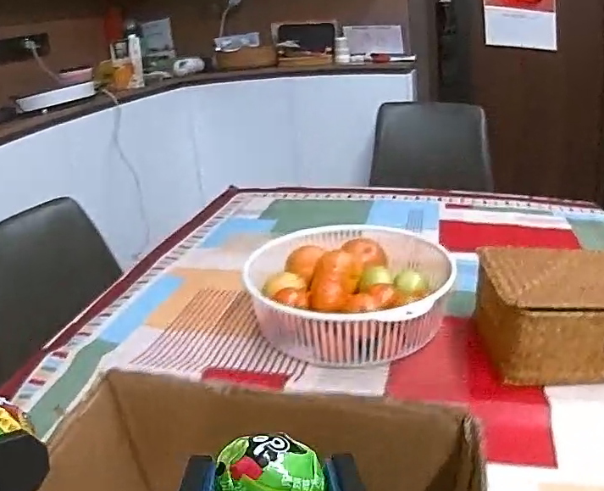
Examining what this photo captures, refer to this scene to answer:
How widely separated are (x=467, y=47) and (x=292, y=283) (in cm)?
191.0

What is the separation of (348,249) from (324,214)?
0.338 m

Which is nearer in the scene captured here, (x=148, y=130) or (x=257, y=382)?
(x=257, y=382)

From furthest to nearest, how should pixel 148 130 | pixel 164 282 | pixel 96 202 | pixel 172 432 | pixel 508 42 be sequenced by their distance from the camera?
pixel 508 42
pixel 148 130
pixel 96 202
pixel 164 282
pixel 172 432

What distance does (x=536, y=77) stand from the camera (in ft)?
6.893

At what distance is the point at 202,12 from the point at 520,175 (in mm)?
1610

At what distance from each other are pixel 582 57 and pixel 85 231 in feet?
7.004

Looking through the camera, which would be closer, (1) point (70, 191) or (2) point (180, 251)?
(2) point (180, 251)

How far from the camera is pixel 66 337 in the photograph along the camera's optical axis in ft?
2.110

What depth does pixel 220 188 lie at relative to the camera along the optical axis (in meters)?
2.150

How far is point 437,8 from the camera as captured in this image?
2.100m

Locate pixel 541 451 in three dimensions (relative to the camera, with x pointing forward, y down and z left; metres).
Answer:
(0.409, 0.176, -0.219)

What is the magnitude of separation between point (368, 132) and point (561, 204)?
993mm

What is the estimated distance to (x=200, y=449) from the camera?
31.6cm

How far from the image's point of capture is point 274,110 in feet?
6.503

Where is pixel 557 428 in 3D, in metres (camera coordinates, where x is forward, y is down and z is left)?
(0.432, 0.164, -0.246)

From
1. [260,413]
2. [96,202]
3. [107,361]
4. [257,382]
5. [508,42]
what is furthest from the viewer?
[508,42]

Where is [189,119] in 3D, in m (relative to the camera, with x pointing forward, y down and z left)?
(2.032, -0.516, 0.442)

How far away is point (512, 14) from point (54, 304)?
83.41 inches

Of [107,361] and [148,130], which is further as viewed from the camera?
[148,130]

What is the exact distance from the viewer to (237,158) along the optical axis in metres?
2.092

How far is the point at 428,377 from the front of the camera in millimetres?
524

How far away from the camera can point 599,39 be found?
1.945 metres
